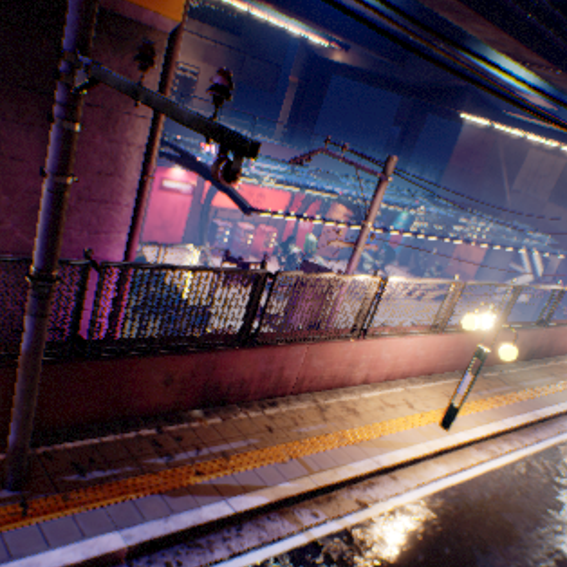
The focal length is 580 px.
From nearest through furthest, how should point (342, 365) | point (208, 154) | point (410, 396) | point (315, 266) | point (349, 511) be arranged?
point (349, 511) < point (342, 365) < point (410, 396) < point (315, 266) < point (208, 154)

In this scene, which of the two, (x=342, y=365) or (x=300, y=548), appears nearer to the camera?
(x=300, y=548)

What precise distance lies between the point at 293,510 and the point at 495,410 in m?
6.29

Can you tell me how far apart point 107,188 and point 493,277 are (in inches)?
1645

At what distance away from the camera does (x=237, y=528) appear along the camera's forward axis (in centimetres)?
655

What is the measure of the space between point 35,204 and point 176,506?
4.07 metres

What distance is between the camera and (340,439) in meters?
8.74

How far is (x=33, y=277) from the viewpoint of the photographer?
516 cm

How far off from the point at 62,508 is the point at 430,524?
193 inches

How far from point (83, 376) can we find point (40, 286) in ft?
6.61

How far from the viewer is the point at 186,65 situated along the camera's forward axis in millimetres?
54121

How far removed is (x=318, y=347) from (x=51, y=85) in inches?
205

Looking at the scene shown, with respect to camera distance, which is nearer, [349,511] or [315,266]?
[349,511]

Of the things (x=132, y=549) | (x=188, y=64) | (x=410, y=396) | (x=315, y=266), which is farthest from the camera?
(x=188, y=64)

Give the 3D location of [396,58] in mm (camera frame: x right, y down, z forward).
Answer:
(7284, -14042, 39124)

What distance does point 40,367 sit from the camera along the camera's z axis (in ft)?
18.0

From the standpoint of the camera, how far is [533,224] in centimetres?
4316

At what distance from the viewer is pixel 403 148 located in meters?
58.4

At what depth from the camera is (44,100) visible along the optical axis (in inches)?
276

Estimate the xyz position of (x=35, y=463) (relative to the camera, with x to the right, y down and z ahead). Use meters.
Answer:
(-2.78, 2.04, 6.33)

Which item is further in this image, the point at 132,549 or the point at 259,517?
the point at 259,517

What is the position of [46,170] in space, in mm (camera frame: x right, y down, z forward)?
(-1926, -873, 4911)

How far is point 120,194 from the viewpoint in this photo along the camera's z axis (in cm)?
805
